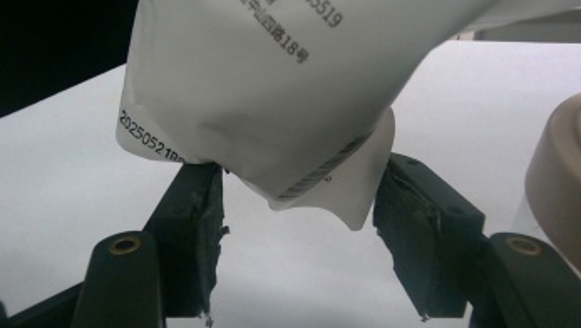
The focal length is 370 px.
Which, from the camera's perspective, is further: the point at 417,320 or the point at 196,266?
the point at 417,320

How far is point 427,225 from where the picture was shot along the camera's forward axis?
7.5 centimetres

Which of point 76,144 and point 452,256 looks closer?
point 452,256

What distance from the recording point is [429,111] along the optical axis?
292 mm

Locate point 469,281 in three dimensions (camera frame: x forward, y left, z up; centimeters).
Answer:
(7.4, -3.5, -2.3)

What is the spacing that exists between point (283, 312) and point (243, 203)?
7.6cm

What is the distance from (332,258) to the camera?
176 millimetres

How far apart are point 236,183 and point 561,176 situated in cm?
18.0

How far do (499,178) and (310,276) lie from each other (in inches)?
5.09

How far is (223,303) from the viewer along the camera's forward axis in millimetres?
158

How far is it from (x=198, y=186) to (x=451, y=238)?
0.177 ft

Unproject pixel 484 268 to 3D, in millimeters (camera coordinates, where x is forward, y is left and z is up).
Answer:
(68, -35, -19)

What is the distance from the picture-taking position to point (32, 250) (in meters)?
0.19

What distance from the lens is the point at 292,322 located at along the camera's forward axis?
5.89 inches

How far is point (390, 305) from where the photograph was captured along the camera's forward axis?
0.503 ft

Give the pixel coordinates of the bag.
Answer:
[292, 59]

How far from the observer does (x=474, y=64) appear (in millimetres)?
368

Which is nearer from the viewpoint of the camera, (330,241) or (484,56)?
(330,241)
